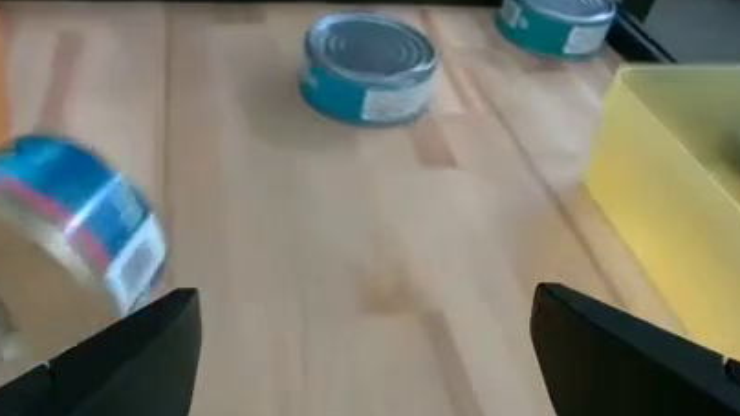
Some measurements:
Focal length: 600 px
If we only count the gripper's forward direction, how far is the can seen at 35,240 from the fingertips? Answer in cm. Around 7.3 centimeters
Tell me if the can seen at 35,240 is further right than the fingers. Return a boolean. False
